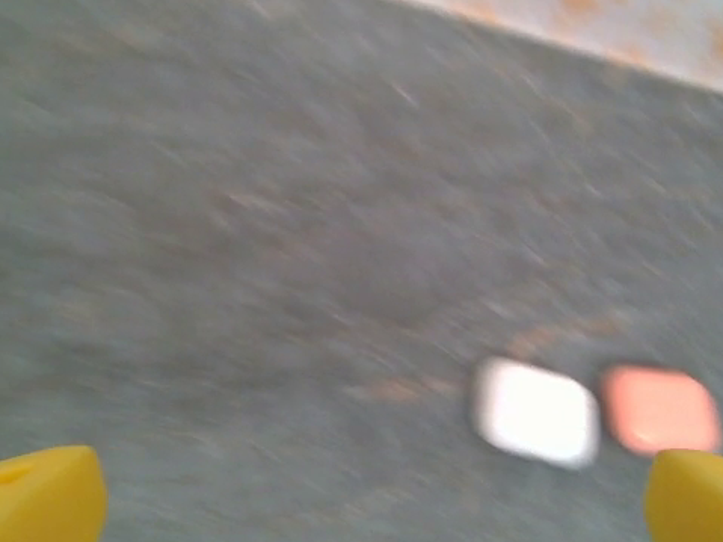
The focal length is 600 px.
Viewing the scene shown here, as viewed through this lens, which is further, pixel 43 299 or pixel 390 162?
pixel 390 162

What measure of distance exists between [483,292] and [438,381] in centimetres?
6.3

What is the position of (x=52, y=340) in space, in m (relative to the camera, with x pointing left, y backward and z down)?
(0.141, -0.272, 0.032)

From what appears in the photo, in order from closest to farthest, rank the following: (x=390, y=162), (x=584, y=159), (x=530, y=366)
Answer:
(x=530, y=366) < (x=390, y=162) < (x=584, y=159)

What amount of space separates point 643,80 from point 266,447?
0.42 meters

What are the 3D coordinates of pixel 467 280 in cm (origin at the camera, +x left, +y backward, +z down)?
(-6.1, -34.2, 0.5)

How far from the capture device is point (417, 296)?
32.9 cm

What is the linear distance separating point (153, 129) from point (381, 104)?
14.6 centimetres

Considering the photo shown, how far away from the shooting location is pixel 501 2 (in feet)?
1.56

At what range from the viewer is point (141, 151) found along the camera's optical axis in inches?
13.05

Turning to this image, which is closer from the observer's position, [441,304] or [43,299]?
[43,299]

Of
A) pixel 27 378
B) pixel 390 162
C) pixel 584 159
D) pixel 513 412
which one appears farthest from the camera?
pixel 584 159

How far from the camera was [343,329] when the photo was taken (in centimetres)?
30.9

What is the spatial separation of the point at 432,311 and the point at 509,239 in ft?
0.25

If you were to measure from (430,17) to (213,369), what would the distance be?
320 mm

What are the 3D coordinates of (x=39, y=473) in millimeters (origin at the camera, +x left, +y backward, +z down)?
(45, -83, 28)

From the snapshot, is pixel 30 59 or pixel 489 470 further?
pixel 30 59

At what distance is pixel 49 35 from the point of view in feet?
1.17

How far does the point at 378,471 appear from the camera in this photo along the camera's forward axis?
0.914ft

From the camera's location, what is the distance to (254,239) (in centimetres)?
32.2

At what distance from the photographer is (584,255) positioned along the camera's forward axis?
37.3cm

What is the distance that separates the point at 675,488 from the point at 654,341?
0.974 feet

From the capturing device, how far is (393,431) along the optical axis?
0.950ft
